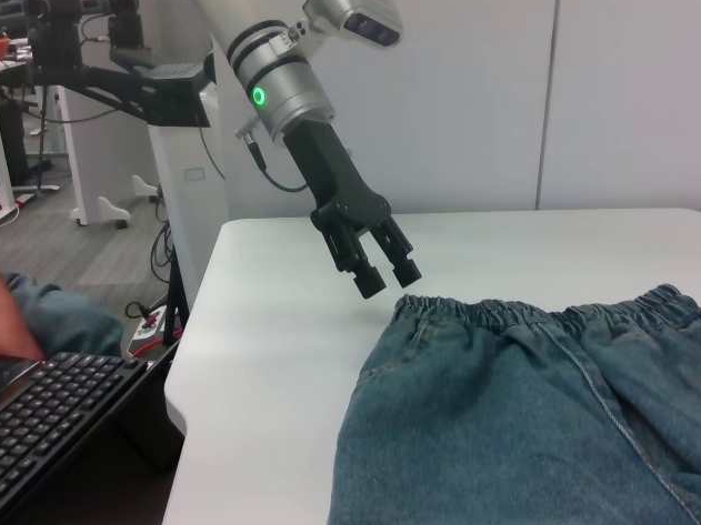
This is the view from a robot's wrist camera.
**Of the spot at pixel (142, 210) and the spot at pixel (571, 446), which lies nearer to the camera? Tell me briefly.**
The spot at pixel (571, 446), by the look of it.

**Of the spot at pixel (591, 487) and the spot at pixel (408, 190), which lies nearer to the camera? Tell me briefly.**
The spot at pixel (591, 487), by the look of it.

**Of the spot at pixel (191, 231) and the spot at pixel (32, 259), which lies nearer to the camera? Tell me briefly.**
The spot at pixel (191, 231), by the look of it.

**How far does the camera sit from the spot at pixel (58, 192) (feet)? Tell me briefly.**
Close to 12.4 ft.

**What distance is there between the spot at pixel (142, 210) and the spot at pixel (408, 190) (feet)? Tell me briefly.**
I'd say 9.4 ft.

